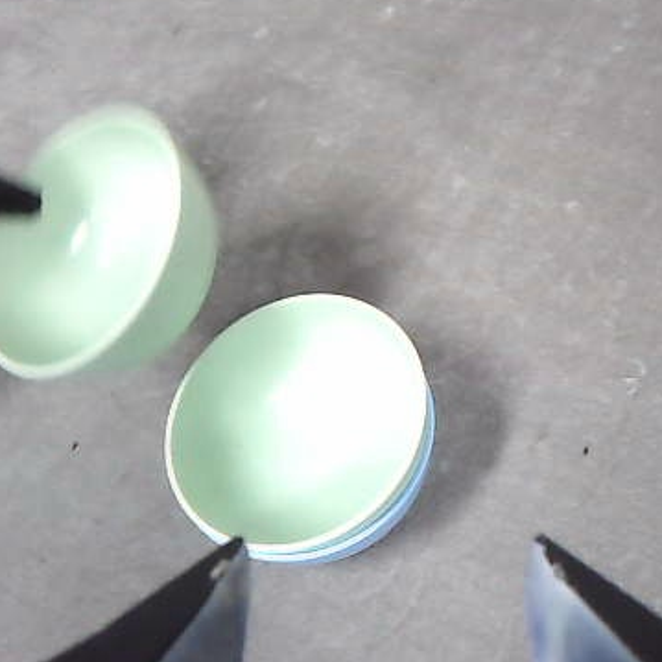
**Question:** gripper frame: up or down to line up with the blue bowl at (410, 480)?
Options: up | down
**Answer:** down

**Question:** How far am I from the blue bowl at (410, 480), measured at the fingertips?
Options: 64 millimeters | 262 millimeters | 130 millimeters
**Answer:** 262 millimeters

